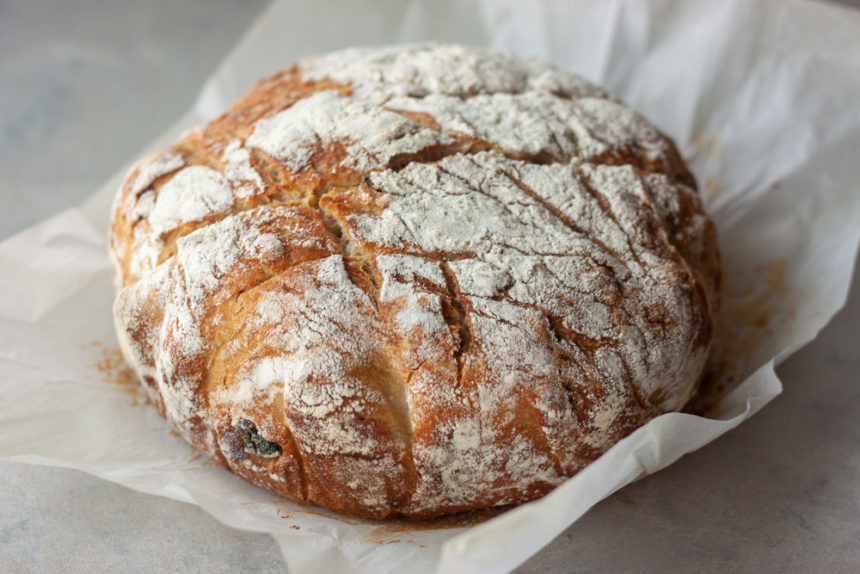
At what distance from the camera does the round sourdough loaf appear, in cm? Tell me briefly.
From the viewpoint of this photo, the round sourdough loaf is 45.0 centimeters away.
How long would a straight line from the round sourdough loaf at (416, 280) to pixel (602, 361) be, in cm? Tell me briefly.
Measured in 3D, the distance from the round sourdough loaf at (416, 280) to pixel (602, 361) is 7.4 centimeters.
Q: distance between pixel (380, 217) and pixel (271, 429), in cm? Tell me briefly.
Between pixel (380, 217) and pixel (271, 429), the distance is 8.8 centimeters.
Estimate the camera's range to pixel (380, 217). Answer in cm. Tell me briefly.
The range from the camera to pixel (380, 217) is 46.7 centimeters.
What distance is pixel (271, 429) from the camera at, in cm? Tell me briefly.
From the lens, pixel (271, 429) is about 45.1 centimeters away.
